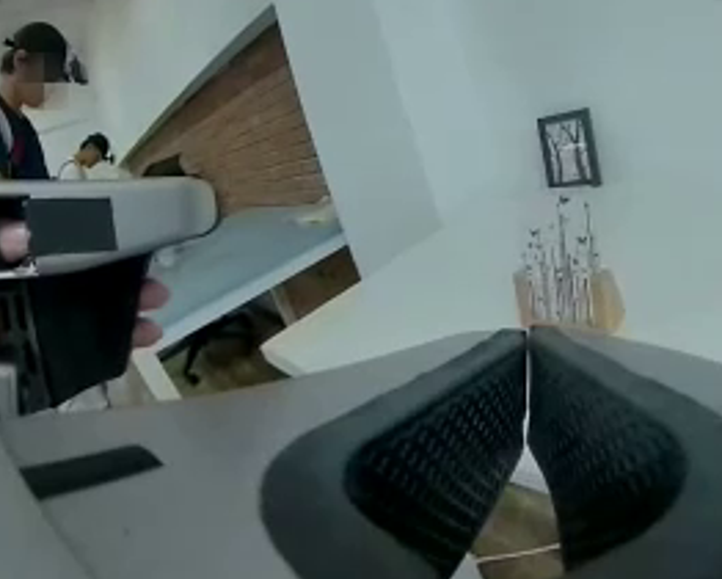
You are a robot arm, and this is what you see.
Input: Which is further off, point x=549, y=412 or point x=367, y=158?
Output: point x=367, y=158
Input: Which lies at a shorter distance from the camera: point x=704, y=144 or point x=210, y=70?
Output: point x=704, y=144
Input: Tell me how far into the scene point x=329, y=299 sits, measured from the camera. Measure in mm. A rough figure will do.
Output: 1966
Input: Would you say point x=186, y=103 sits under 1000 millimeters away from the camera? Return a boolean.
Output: false
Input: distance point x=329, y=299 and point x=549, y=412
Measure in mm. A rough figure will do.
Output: 1869
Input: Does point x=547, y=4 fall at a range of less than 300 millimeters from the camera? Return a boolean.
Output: false
